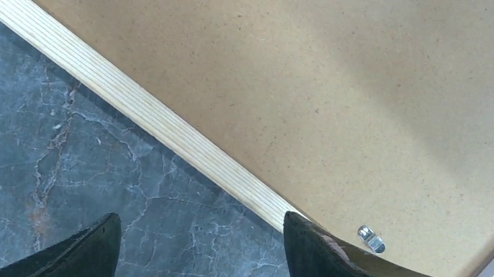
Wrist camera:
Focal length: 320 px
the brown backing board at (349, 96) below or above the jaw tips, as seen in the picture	above
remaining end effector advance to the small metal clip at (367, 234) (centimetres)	1.5
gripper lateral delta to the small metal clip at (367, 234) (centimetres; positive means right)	10.0
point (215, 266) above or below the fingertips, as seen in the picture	below
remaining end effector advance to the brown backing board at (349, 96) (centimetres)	6.2
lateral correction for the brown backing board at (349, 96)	right
